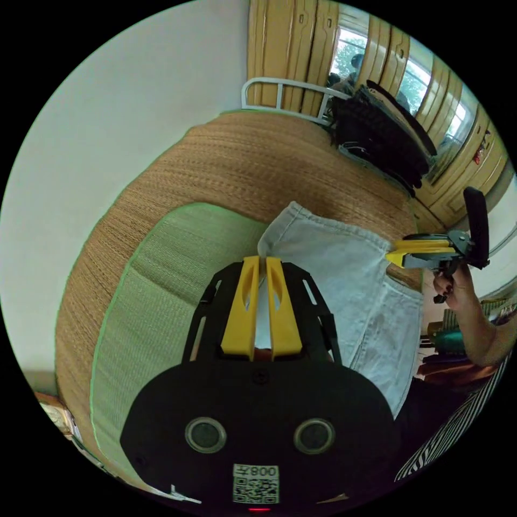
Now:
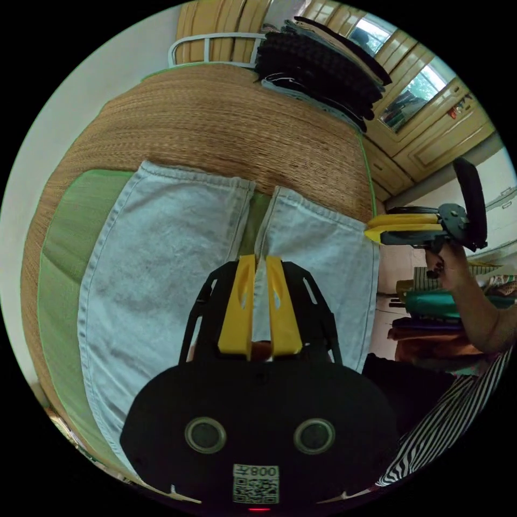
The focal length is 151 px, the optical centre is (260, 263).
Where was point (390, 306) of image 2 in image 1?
[421, 347]
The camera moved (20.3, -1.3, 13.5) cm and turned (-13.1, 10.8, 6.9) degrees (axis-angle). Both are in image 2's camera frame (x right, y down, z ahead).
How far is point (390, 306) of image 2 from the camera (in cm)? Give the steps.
Same point in image 1: (421, 347)
Lens distortion: too large to triangulate
Depth by eye ~ 110.6 cm
